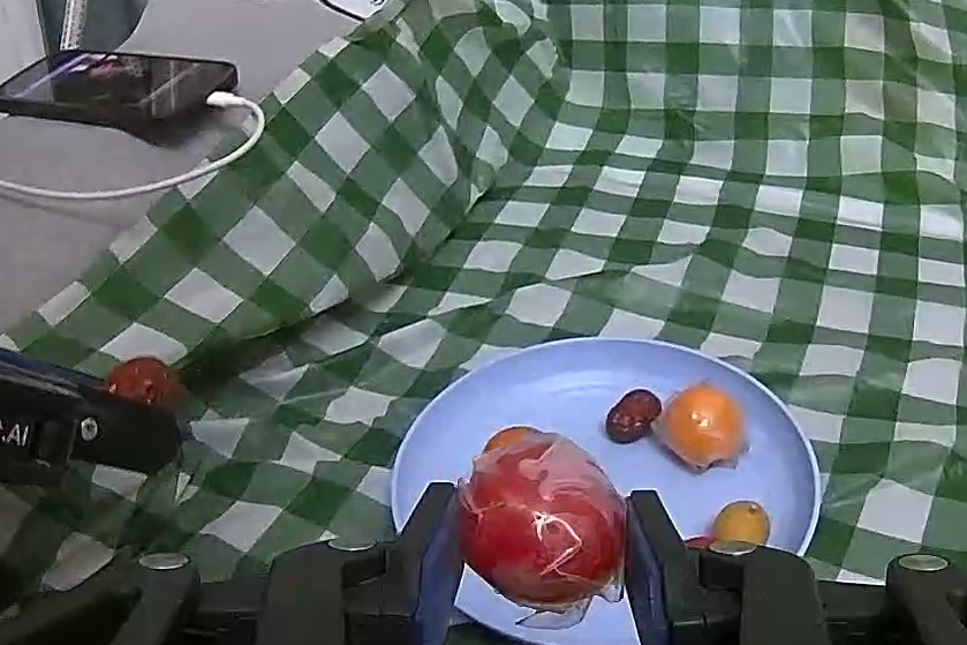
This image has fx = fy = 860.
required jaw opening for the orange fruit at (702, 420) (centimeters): 4.3
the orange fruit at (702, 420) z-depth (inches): 16.1
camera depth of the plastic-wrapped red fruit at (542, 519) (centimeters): 12.7
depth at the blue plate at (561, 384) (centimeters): 46.6
